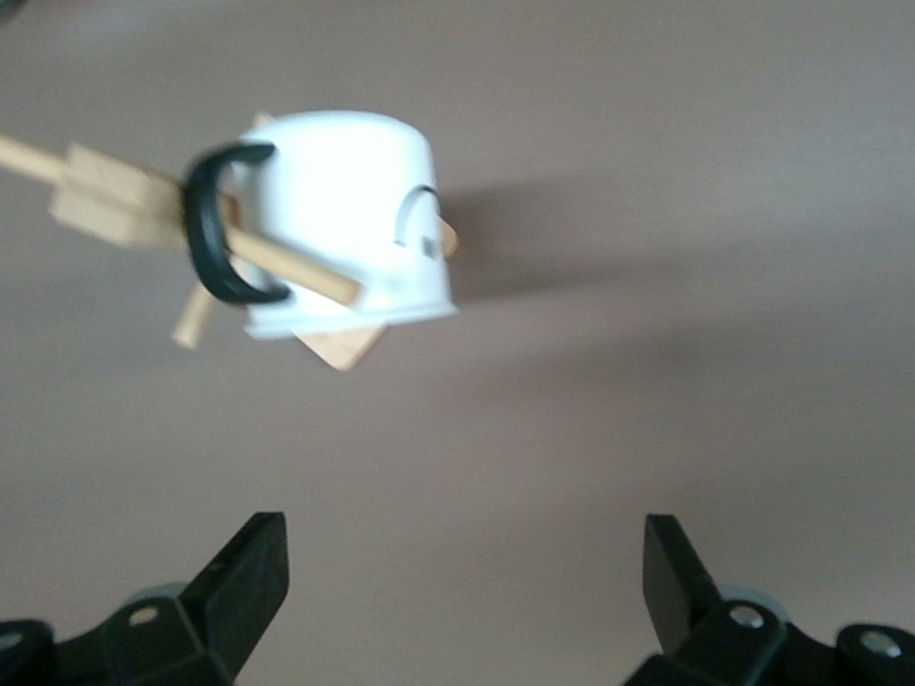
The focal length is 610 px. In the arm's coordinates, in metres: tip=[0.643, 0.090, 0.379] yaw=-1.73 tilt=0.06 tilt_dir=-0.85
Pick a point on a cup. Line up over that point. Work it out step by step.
Cup: at (352, 232)
Where the gripper would land: (477, 369)
Error right in the image ≈ -0.048 m
Error up in the image ≈ 0.095 m
Image right, in the arm's axes = (cos(yaw), sin(yaw)) = (cos(-1.73), sin(-1.73)) = (-0.159, -0.987)
Image up, in the arm's axes = (-sin(yaw), cos(yaw)) = (0.987, -0.159)
Move = error right * image right + error up * image up = -0.048 * (-0.159, -0.987) + 0.095 * (0.987, -0.159) = (0.101, 0.032) m
Target = tip + move = (0.643, 0.090) + (0.101, 0.032) = (0.744, 0.122) m
Length of the move = sqrt(0.101^2 + 0.032^2) = 0.106 m
Already lined up (within 0.02 m)? 0.106 >= 0.02, so no
